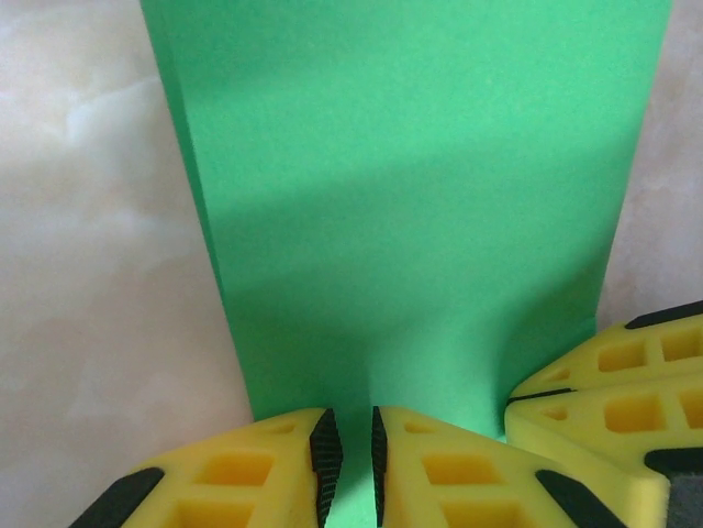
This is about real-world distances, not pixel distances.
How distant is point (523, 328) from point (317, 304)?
0.06 m

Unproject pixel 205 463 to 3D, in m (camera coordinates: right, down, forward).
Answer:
(-0.022, 0.031, 0.069)

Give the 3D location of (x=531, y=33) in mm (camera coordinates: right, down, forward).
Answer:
(40, -50, 91)

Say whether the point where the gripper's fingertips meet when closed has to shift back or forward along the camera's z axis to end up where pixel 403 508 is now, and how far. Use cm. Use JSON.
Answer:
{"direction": "back", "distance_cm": 3.4}

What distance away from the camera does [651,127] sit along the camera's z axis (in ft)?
0.40

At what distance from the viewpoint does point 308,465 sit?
0.07 metres

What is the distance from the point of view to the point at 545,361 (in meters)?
0.11

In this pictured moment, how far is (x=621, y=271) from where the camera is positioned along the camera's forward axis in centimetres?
12.3

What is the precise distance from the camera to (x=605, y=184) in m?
0.11

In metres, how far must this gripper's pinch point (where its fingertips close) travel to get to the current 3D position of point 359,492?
0.02

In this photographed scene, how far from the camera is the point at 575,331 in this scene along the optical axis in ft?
0.38

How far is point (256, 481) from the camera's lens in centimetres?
7.1

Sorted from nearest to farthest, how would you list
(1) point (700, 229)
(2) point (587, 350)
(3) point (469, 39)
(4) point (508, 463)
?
1. (4) point (508, 463)
2. (3) point (469, 39)
3. (2) point (587, 350)
4. (1) point (700, 229)

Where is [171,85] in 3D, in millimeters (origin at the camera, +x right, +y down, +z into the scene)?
(-28, -30, 70)

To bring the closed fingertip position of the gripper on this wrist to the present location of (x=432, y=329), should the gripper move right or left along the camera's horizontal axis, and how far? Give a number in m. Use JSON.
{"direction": "right", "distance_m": 0.019}

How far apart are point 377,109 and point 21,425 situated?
0.270 ft

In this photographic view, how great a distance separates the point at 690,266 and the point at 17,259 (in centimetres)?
17.6

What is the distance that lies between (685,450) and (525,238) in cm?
5.1

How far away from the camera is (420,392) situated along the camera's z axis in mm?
99

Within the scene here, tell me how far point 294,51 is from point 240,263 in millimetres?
38

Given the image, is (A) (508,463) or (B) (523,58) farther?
(B) (523,58)

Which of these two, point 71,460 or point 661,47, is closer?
point 71,460

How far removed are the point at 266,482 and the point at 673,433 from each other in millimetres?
71

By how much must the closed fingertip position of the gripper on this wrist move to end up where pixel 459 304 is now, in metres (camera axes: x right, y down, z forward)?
(0.026, -0.026, 0.005)

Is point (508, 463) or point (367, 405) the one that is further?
point (367, 405)

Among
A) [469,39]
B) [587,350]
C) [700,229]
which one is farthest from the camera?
[700,229]

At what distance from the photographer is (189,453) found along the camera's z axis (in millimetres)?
69
